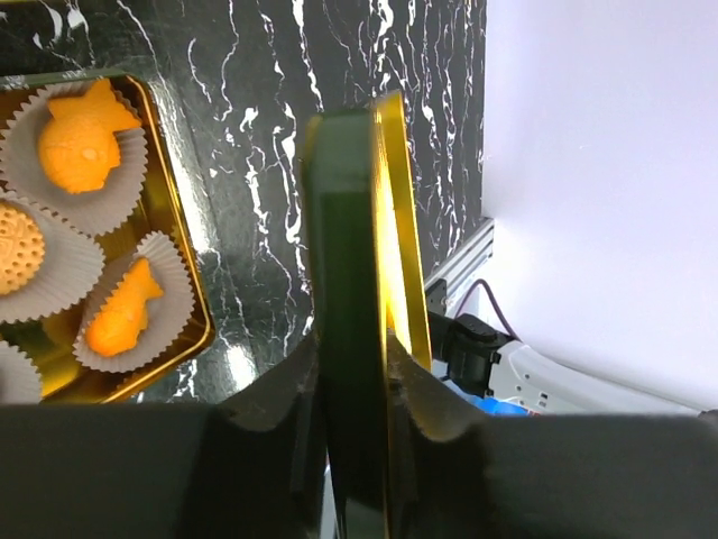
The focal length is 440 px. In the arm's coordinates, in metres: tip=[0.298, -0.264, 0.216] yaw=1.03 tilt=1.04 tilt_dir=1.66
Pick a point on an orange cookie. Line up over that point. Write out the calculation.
Orange cookie: at (20, 236)
Going straight down, the gripper lands at: (99, 244)
Offset right in the image: about -0.036 m
Offset up in the image: about 0.012 m
Image right, in the arm's axes = (cos(yaw), sin(yaw)) = (cos(1.03), sin(1.03)) = (0.515, 0.857)
Image up, in the arm's axes = (-sin(yaw), cos(yaw)) = (-0.857, 0.515)
Move = offset right * image right + offset up * image up = -0.036 * (0.515, 0.857) + 0.012 * (-0.857, 0.515) = (-0.029, -0.025) m
Target = tip + move = (0.298, -0.264) + (-0.029, -0.025) = (0.269, -0.289) m
Length of the move = sqrt((-0.029)^2 + (-0.025)^2) = 0.038 m
Lined up to begin with (within 0.02 m)? 0.038 >= 0.02, so no
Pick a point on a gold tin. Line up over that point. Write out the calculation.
Gold tin: at (46, 339)
Going straight down, the gripper lands at: (99, 244)
Offset right in the image: about -0.036 m
Offset up in the image: about -0.046 m
Image right, in the arm's axes = (cos(yaw), sin(yaw)) = (cos(1.03), sin(1.03)) = (0.515, 0.857)
Image up, in the arm's axes = (-sin(yaw), cos(yaw)) = (-0.857, 0.515)
Move = offset right * image right + offset up * image up = -0.036 * (0.515, 0.857) + (-0.046) * (-0.857, 0.515) = (0.021, -0.055) m
Target = tip + move = (0.298, -0.264) + (0.021, -0.055) = (0.319, -0.319) m
Length of the move = sqrt(0.021^2 + (-0.055)^2) = 0.059 m
Lined up to begin with (within 0.02 m)? 0.059 >= 0.02, so no
